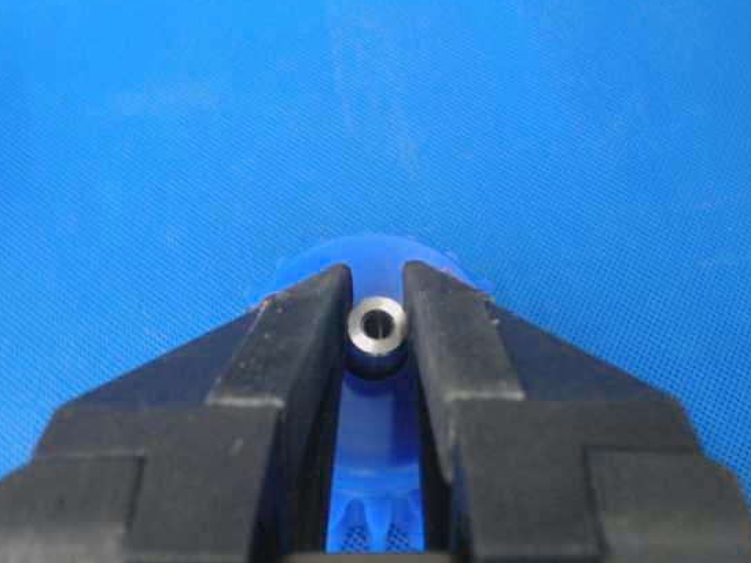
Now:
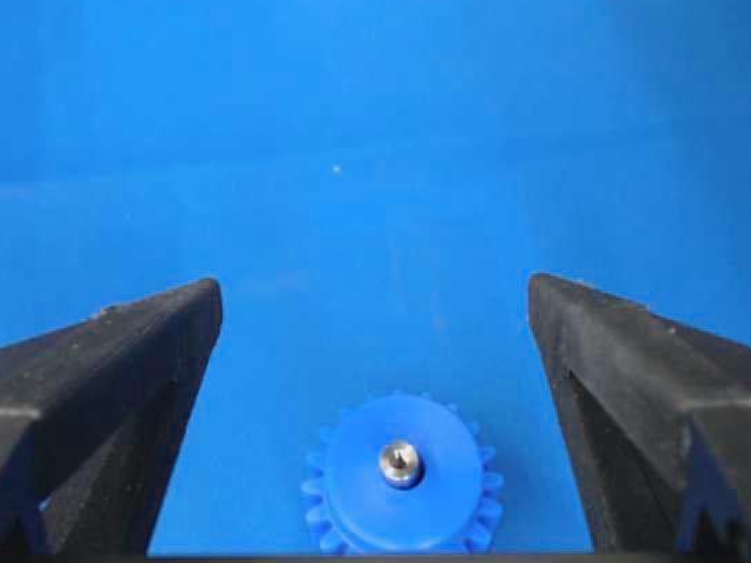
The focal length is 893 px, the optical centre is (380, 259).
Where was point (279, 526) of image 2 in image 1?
hidden
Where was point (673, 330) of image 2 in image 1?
on the gripper
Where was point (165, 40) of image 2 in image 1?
out of view
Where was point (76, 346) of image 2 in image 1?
on the gripper
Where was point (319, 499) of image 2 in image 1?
hidden
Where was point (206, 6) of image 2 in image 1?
out of view
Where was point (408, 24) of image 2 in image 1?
out of view
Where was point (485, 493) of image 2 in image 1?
hidden
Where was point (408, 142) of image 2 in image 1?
out of view
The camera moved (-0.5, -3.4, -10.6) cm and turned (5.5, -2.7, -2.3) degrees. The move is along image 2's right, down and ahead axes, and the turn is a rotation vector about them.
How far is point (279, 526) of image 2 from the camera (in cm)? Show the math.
In image 1: hidden, so can't triangulate
Depth ≈ 30.3 cm
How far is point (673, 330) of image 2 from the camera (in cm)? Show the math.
In image 1: it moves with the camera, so can't triangulate
Depth ≈ 10.9 cm
